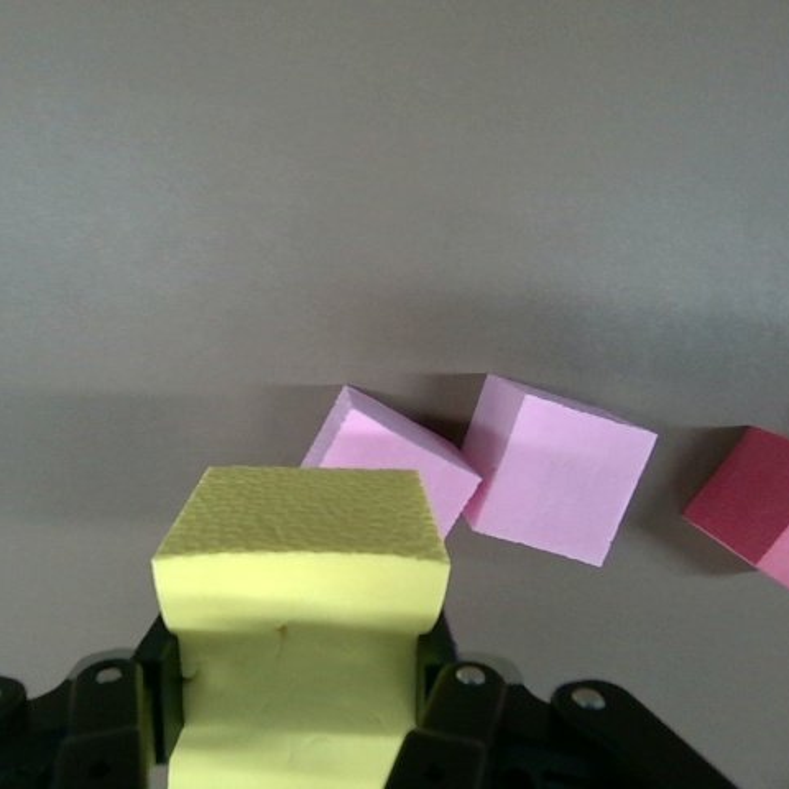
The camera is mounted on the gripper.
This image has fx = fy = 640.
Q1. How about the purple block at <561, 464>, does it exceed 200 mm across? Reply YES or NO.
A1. NO.

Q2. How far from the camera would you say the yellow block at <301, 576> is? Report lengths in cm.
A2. 12.7 cm.

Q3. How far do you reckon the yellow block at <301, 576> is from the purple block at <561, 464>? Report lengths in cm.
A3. 17.1 cm.

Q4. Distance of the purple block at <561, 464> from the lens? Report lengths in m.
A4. 0.266 m.

